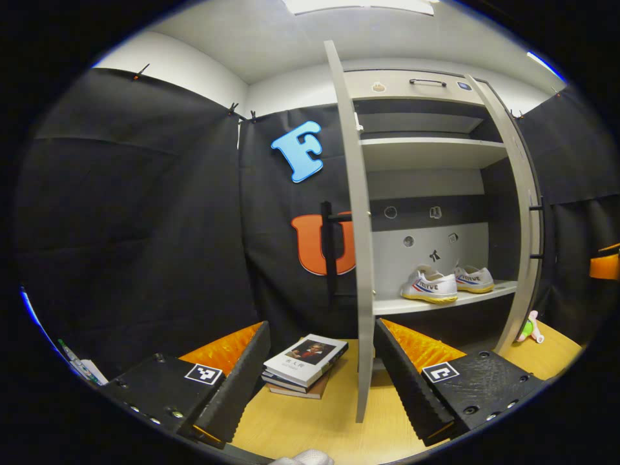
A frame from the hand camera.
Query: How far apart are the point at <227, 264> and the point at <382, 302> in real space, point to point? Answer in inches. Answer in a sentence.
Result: distance from the point at <227, 264> to the point at <382, 302> is roughly 26.3 in
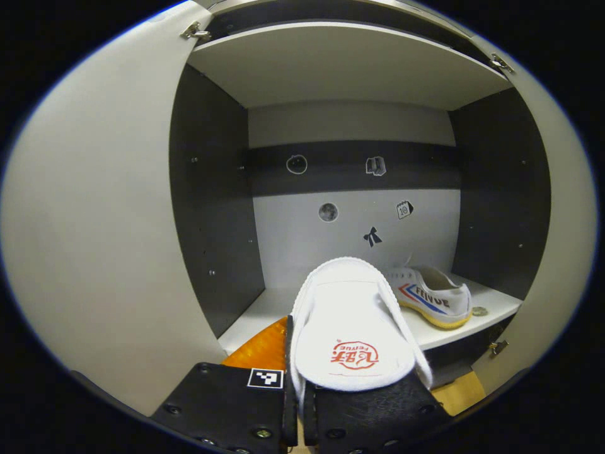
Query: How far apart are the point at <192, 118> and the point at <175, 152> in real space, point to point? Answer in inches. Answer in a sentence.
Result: distance from the point at <192, 118> to the point at <175, 152> is roughly 2.5 in
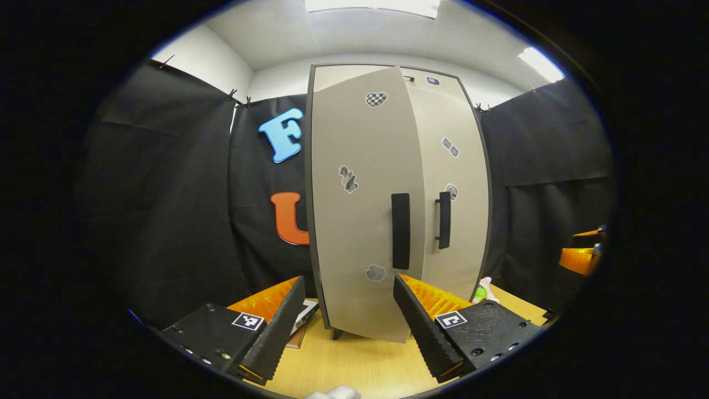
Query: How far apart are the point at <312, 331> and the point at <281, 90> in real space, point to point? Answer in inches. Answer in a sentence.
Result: distance from the point at <312, 331> to the point at <281, 90> is roughly 65.1 in
